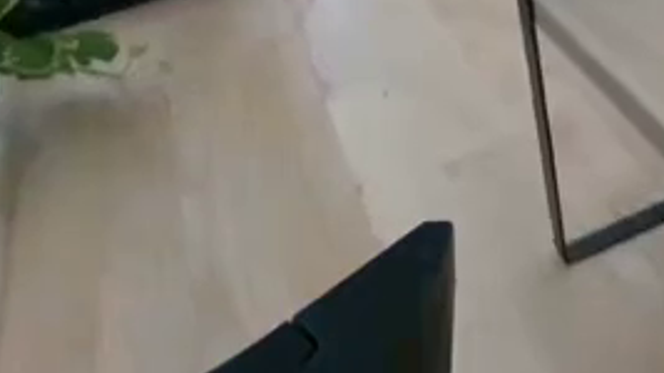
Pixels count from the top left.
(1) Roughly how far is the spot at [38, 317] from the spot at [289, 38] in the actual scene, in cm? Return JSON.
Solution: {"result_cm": 24.6}
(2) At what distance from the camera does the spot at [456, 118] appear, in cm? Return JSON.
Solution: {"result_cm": 46.9}
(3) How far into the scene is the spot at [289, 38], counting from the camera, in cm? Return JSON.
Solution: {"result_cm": 58.7}
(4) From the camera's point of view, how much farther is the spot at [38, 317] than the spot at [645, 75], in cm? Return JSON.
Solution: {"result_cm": 22.4}
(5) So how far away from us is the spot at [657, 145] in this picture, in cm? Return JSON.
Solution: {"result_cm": 21.8}
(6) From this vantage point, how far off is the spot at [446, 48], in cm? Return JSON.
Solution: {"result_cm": 52.3}
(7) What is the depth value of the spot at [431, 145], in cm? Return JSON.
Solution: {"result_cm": 45.7}
